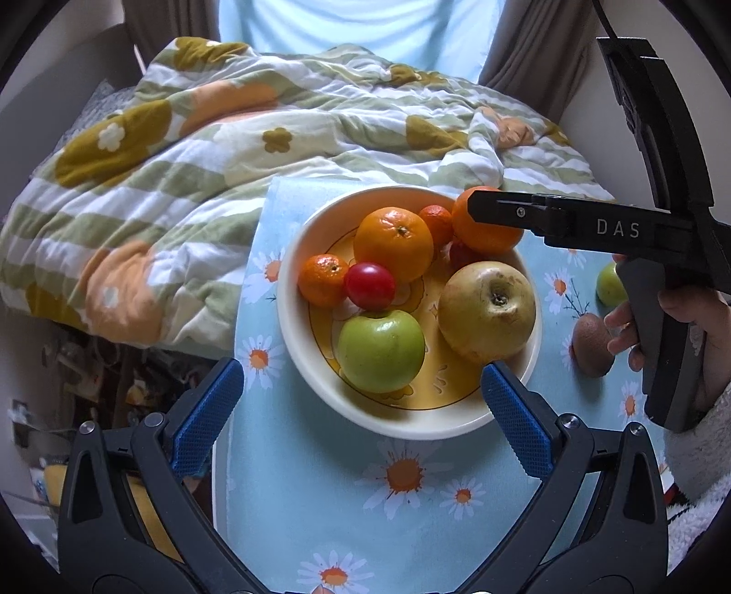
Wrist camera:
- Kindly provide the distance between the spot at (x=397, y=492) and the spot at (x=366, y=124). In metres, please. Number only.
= 0.674
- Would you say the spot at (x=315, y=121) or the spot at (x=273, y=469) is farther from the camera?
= spot at (x=315, y=121)
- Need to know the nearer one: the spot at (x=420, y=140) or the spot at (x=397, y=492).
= spot at (x=397, y=492)
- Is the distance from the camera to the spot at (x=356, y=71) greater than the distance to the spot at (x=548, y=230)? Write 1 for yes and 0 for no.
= 1
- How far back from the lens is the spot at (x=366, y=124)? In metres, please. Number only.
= 0.591
